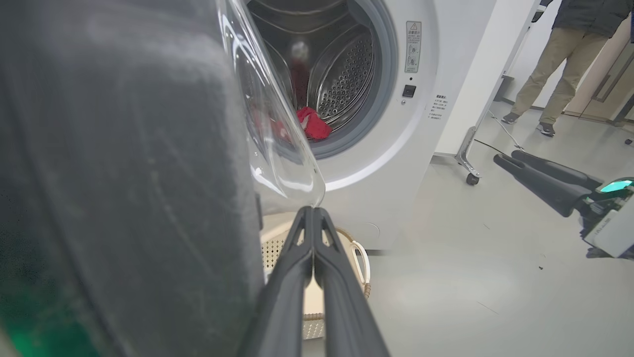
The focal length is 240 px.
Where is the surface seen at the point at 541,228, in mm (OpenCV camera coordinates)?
(853, 195, 880)

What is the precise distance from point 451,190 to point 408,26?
82.8 cm

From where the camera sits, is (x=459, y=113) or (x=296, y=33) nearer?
(x=296, y=33)

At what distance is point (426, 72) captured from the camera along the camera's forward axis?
413 millimetres

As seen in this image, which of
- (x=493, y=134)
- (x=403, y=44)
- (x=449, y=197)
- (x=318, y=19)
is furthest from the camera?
(x=493, y=134)

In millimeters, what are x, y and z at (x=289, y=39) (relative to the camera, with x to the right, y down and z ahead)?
(-74, -387, 672)

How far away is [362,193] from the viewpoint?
539mm

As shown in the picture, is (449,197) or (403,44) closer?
(403,44)

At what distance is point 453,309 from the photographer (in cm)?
56.8

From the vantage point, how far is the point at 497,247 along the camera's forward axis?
2.530 ft

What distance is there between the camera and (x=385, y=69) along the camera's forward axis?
1.330 ft

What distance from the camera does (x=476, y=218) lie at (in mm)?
881

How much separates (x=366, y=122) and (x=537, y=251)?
2.634 feet

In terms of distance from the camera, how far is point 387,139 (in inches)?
19.02

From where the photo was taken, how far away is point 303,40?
0.661 meters

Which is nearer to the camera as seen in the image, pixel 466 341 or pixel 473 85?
pixel 466 341

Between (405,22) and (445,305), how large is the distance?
2.021ft

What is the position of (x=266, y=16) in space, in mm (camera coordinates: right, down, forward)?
(-133, -436, 641)

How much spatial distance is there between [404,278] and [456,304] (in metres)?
0.130

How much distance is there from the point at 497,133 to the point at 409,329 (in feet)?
6.040

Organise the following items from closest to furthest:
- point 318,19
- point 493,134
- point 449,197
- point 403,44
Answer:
point 403,44
point 318,19
point 449,197
point 493,134

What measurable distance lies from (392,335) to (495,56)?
3.485 ft

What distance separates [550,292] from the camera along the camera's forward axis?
64.6 cm
